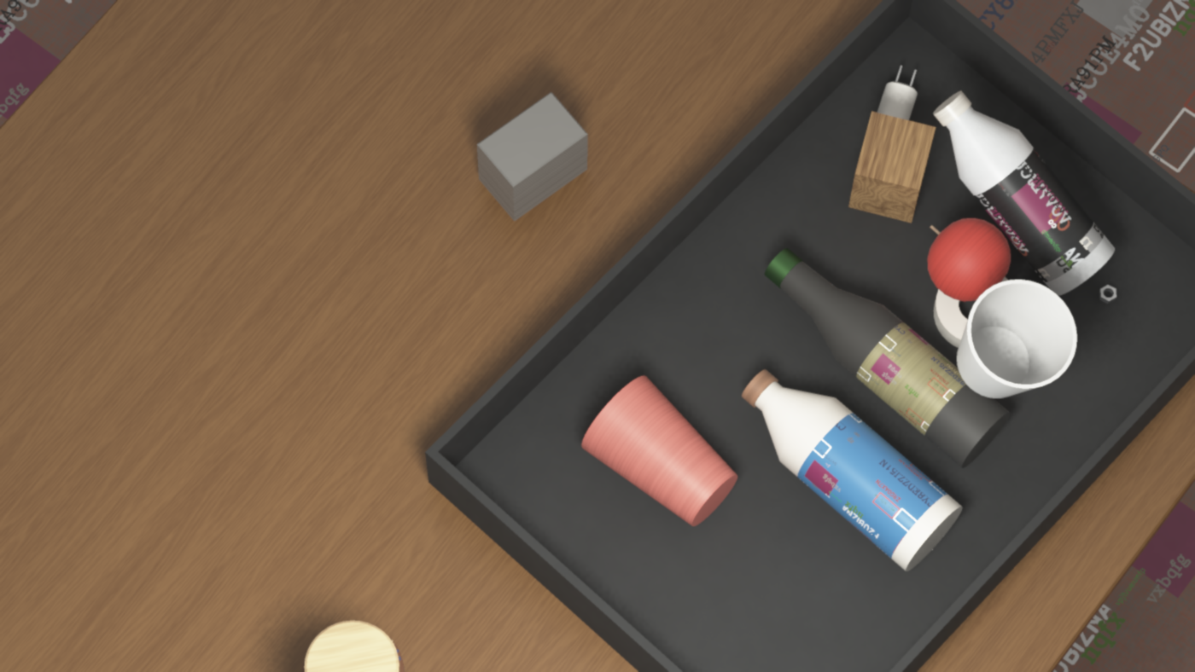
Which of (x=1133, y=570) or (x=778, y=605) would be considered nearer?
(x=778, y=605)

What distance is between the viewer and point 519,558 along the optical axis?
9.175ft

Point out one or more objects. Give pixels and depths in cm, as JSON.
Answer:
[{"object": "block", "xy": [891, 166], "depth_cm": 286.5}]

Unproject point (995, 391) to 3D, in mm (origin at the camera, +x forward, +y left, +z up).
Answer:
(2769, -320, -44)

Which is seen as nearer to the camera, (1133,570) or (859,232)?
(859,232)

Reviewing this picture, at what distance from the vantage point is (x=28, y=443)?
2847mm

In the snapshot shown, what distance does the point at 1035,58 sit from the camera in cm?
386.7

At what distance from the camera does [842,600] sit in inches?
110.27

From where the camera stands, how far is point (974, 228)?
111.36 inches

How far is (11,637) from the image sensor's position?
2.79m

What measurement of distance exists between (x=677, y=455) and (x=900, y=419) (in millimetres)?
209

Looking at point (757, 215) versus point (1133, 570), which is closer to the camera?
point (757, 215)

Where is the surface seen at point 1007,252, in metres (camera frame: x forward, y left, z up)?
(2.837, -0.338, 0.069)

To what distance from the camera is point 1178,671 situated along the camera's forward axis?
360.9cm

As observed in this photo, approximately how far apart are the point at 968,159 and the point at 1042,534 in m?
0.31

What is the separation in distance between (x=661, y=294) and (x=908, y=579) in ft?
1.05

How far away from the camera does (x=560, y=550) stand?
2.81 meters

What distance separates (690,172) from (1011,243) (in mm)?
279
